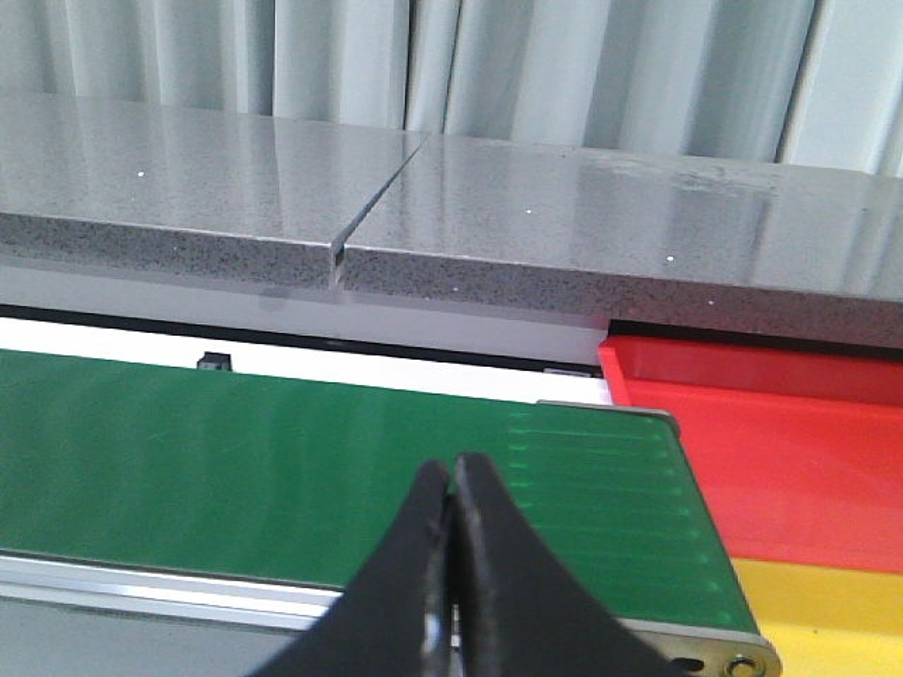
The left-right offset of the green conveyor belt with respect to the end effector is 10.2 cm to the left.
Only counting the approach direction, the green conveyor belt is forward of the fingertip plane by 17.0 cm.
